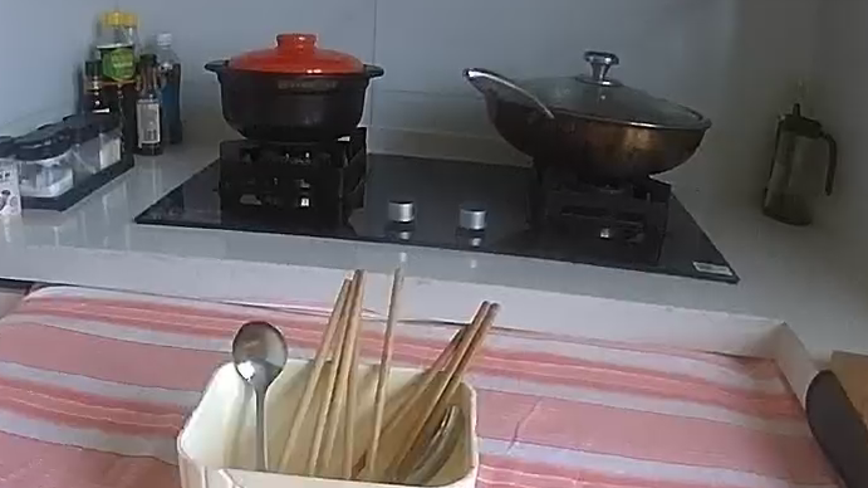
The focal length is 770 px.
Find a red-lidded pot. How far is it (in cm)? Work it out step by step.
Position in the image: (297, 88)
Edge pixels: (224, 117), (367, 64)
Span in the image = sqrt((367 - 224)^2 + (117 - 64)^2) = 153 px
Physical span: about 21.5 cm
Depth = focal length * physical span / span in the image = 770 * 21.5 / 153 = 108.2 cm
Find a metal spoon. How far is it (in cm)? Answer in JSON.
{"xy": [254, 350], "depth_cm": 48.7}
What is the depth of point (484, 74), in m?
0.74
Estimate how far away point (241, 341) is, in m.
0.49
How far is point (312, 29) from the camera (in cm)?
127.6
